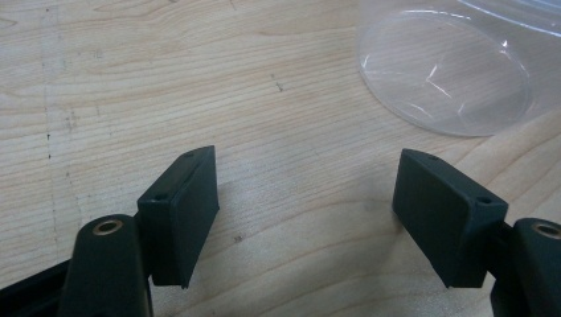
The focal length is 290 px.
In this photo, of point [130, 13] and point [336, 211], the more distant one is point [130, 13].
From the lens, point [113, 151] is about 12 cm away.
Point [405, 74] lies at roughly 14 cm from the camera.
The estimated distance from point [425, 268] to point [74, 159] is 14 cm.
The range from the camera to point [425, 268] is 10 cm.
The estimated distance from point [336, 211] to point [398, 230] is 2 cm.
Measured from the camera, point [74, 159] is 11 cm away.
